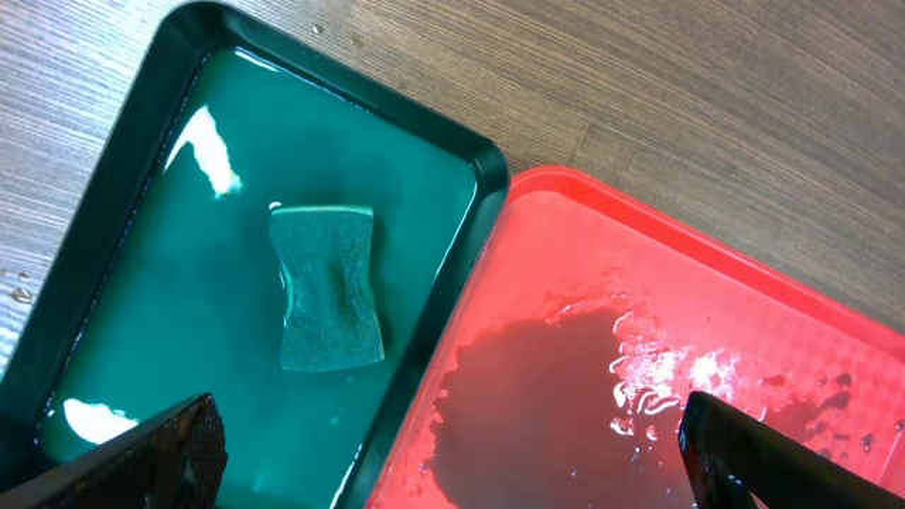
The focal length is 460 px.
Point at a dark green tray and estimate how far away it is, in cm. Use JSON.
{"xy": [334, 142], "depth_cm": 26.6}
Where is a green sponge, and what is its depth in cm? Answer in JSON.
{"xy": [318, 233], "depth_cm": 24.9}
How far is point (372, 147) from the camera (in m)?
0.27
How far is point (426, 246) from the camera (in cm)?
28.1
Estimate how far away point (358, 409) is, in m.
0.28
